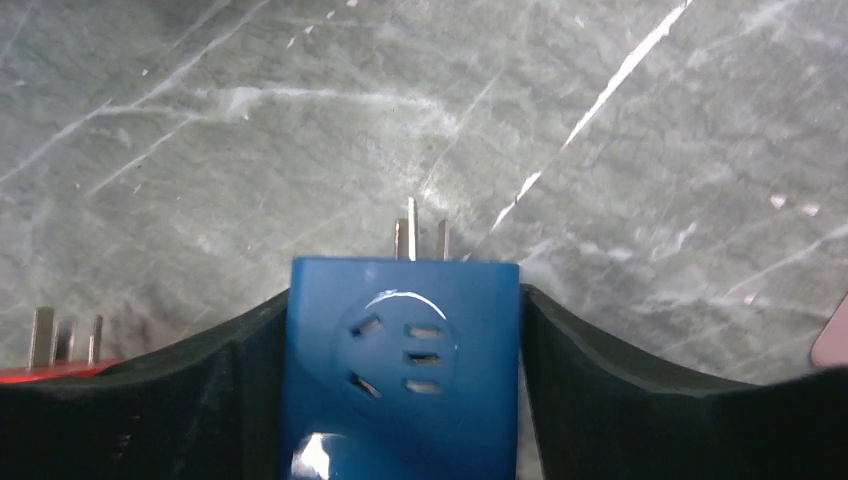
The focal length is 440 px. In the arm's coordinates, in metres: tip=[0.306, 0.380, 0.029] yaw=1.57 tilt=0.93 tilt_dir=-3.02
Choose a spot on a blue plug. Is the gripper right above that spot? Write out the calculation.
Blue plug: at (400, 370)
Where the gripper would land: (415, 292)
Offset right in the picture ≈ 0.006 m (as if seen from straight overhead; perspective puts the point's pixel left of the landing spot)
Offset up in the picture ≈ -0.015 m
Picture right, in the arm's axes = (cos(yaw), sin(yaw)) = (cos(1.57), sin(1.57)) = (0.001, 1.000)
Picture up, in the arm's axes = (-sin(yaw), cos(yaw)) = (-1.000, 0.001)
Move = offset right · picture right + offset up · picture up = 0.006 · (0.001, 1.000) + (-0.015) · (-1.000, 0.001) = (0.015, 0.006) m
Goal = tip + move = (0.306, 0.380) + (0.015, 0.006) = (0.321, 0.386) m
Distance to move = √(0.015² + 0.006²) = 0.016 m
Lined up (within 0.02 m)? 0.016 < 0.02, so yes
